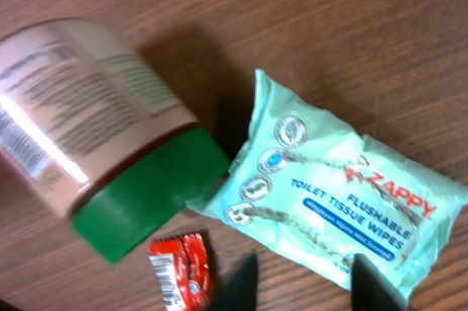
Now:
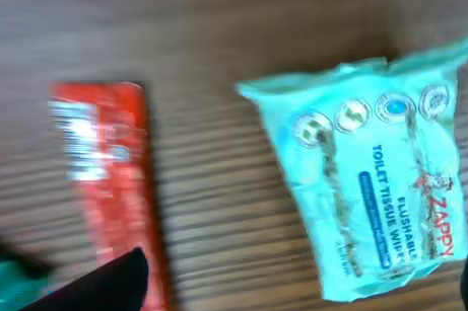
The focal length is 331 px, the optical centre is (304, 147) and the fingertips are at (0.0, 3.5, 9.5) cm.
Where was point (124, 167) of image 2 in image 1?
[197, 298]
